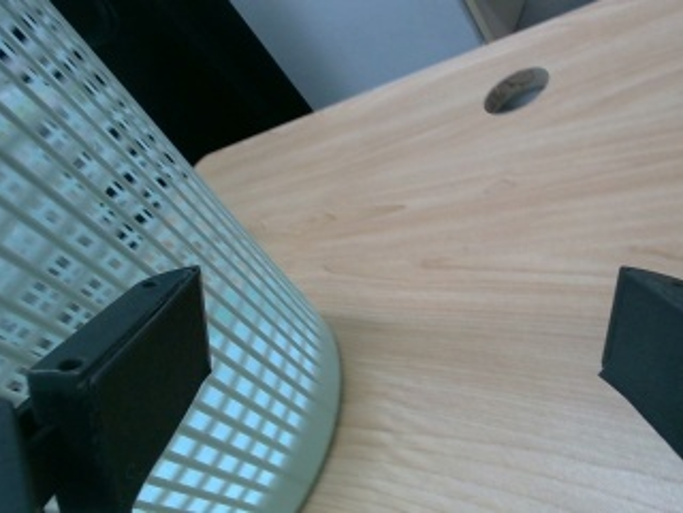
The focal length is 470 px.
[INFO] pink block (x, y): can't see any pink block
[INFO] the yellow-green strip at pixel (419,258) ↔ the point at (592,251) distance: not in the image
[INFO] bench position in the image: (511,278)
